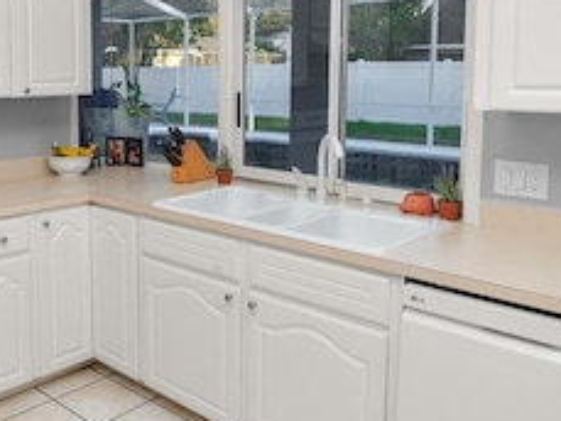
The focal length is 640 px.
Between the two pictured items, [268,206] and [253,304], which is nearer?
[253,304]

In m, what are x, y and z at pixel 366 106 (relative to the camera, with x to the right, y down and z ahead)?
(0.36, -0.49, 3.03)

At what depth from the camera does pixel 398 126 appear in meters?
2.95

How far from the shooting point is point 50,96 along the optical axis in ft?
10.8

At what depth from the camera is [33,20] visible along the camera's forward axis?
2.89m

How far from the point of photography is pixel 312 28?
3.09 m

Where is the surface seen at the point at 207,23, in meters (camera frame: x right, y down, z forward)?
(-0.41, -1.03, 3.43)

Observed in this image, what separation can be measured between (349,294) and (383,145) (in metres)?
1.02

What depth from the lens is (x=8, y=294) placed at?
2670 mm

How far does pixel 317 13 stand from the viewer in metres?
3.05

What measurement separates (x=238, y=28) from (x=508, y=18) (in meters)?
1.52

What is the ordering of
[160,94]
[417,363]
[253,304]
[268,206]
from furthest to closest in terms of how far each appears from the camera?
[160,94]
[268,206]
[253,304]
[417,363]

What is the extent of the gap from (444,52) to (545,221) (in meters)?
0.77

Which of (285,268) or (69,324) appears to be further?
(69,324)

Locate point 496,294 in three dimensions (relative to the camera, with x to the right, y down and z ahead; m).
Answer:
(0.55, 0.21, 1.94)

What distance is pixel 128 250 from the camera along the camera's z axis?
284 cm

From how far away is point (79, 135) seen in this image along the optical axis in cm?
367

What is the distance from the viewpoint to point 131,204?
2779mm

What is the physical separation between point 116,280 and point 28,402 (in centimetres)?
66

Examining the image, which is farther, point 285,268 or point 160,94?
point 160,94

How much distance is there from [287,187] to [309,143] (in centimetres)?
24

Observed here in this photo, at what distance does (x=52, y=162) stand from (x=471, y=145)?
2.07m

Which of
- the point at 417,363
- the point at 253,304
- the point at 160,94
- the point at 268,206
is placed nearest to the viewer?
the point at 417,363
